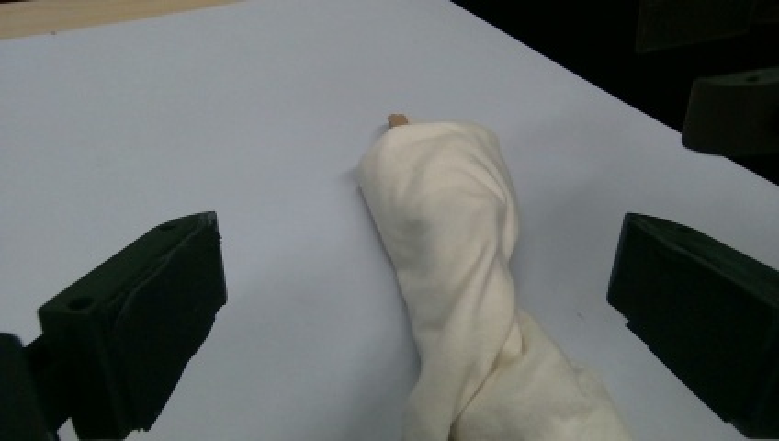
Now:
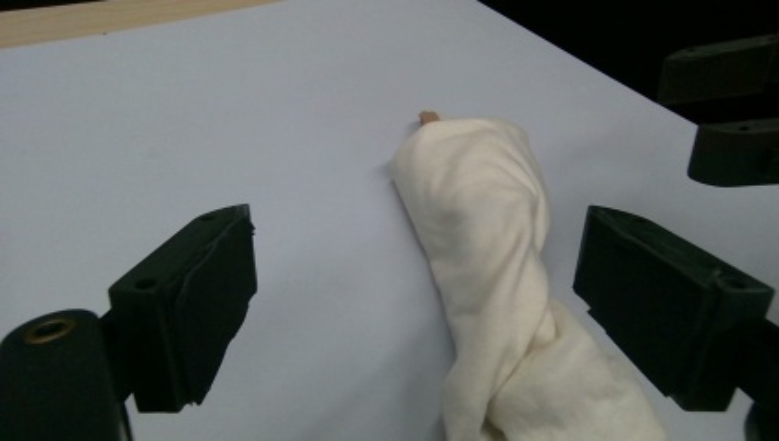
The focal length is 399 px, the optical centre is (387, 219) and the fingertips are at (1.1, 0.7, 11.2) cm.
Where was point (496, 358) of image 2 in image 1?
[459, 377]
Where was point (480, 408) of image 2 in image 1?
[441, 432]
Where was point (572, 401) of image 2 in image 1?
[538, 421]
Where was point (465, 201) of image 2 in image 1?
[430, 208]
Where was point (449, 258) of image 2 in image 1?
[414, 269]
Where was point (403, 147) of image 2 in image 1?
[369, 152]
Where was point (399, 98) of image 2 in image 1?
[368, 99]
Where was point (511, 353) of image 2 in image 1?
[475, 371]
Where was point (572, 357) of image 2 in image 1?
[538, 373]
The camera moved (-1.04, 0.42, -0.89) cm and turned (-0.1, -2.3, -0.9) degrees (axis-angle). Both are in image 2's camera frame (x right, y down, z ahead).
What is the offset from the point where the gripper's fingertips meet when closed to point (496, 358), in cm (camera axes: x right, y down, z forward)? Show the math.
In image 1: (459, 377)
Lens distortion: small
With the camera's turn undone = (459, 377) rotated by (0.1, 2.3, 0.9) degrees = (473, 379)
Parallax in x = 473 − 496 = -23 px
Pixels from centre = 473 − 387 = 86 px
Depth = (focal length × move right − pixels from centre × move ahead) / parallax = (399 × (-1.04) − 86 × (-0.89)) / (-23) = (-414.96 − (-76.54)) / (-23) = -338.42 / (-23) = 14.7 cm
Right of the camera = (x − centre x) × depth / focal length = (496 − 387) × 14.7 / 399 = 4.0 cm
Down from the camera = (y − centre y) × depth / focal length = (358 − 219) × 14.7 / 399 = 5.1 cm
Offset = (right, down, depth) − fingertips = (4.0, 5.1, 14.7) − (1.1, 0.7, 11.2) = (2.9, 4.4, 3.5) cm
Between the fingers? no
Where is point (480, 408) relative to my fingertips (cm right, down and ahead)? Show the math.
In image 1: (441, 432)
Lens distortion: small
With the camera's turn undone = (441, 432) rotated by (0.1, 2.3, 0.9) degrees = (454, 433)
Parallax in x = 454 − 480 = -26 px
Pixels from centre = 454 − 387 = 67 px
Depth = (focal length × move right − pixels from centre × move ahead) / parallax = (399 × (-1.04) − 67 × (-0.89)) / (-26) = (-414.96 − (-59.63)) / (-26) = -355.33 / (-26) = 13.7 cm
Right of the camera = (x − centre x) × depth / focal length = (480 − 387) × 13.7 / 399 = 3.2 cm
Down from the camera = (y − centre y) × depth / focal length = (408 − 219) × 13.7 / 399 = 6.5 cm
Offset = (right, down, depth) − fingertips = (3.2, 6.5, 13.7) − (1.1, 0.7, 11.2) = (2.1, 5.8, 2.5) cm
Between the fingers? no
